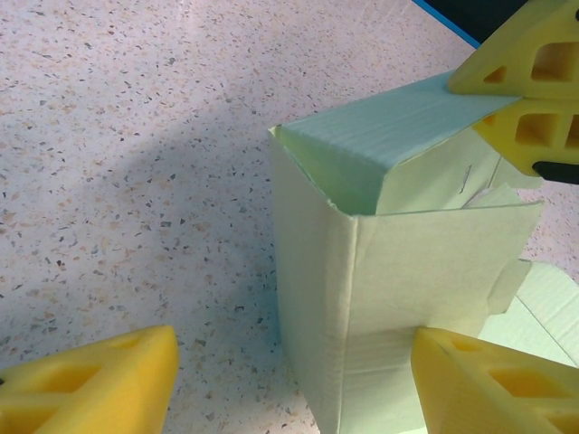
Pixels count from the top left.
Q: Does the surface at <219, 235> or the surface at <162, 103> sit farther from the camera?
A: the surface at <162, 103>
Q: Does the surface at <363, 24> or the surface at <475, 409> sit farther from the camera?
A: the surface at <363, 24>
Q: Does the surface at <424, 28> or the surface at <27, 167> sit farther from the camera?
A: the surface at <424, 28>
